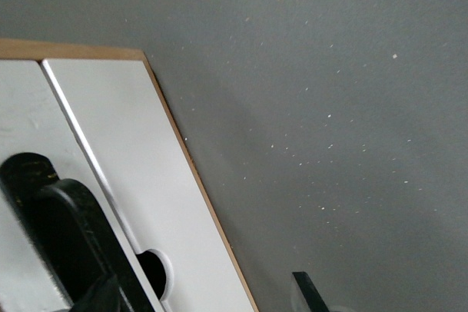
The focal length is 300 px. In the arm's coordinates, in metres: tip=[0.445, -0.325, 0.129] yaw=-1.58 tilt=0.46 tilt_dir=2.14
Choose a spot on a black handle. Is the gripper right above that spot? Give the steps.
Black handle: pixel (69, 238)
Going straight down, the gripper lands at: (268, 199)
Error right in the image ≈ -0.065 m
Error up in the image ≈ 0.035 m (measured in the arm's xy plane; from this camera angle, the point appears below the landing spot)
Image right, in the arm's axes = (cos(yaw), sin(yaw)) = (cos(-1.58), sin(-1.58)) = (-0.009, -1.000)
Image up, in the arm's axes = (-sin(yaw), cos(yaw)) = (1.000, -0.009)
Move = error right × image right + error up × image up = -0.065 × (-0.009, -1.000) + 0.035 × (1.000, -0.009) = (0.036, 0.065) m
New position = tip + move = (0.445, -0.325) + (0.036, 0.065) = (0.481, -0.260) m
Distance to move = √(0.036² + 0.065²) = 0.074 m
Lined up (within 0.02 m)? 0.074 ≥ 0.02, so no
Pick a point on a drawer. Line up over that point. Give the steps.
Drawer: pixel (161, 224)
Going straight down, the gripper lands at: (268, 199)
Error right in the image ≈ -0.062 m
Error up in the image ≈ 0.006 m (measured in the arm's xy plane; from this camera angle, the point appears below the landing spot)
Image right, in the arm's axes = (cos(yaw), sin(yaw)) = (cos(-1.58), sin(-1.58)) = (-0.009, -1.000)
Image up, in the arm's axes = (-sin(yaw), cos(yaw)) = (1.000, -0.009)
Move = error right × image right + error up × image up = -0.062 × (-0.009, -1.000) + 0.006 × (1.000, -0.009) = (0.007, 0.062) m
New position = tip + move = (0.445, -0.325) + (0.007, 0.062) = (0.452, -0.263) m
Distance to move = √(0.007² + 0.062²) = 0.062 m
Lined up before moving (within 0.02 m)? 0.062 ≥ 0.02, so no
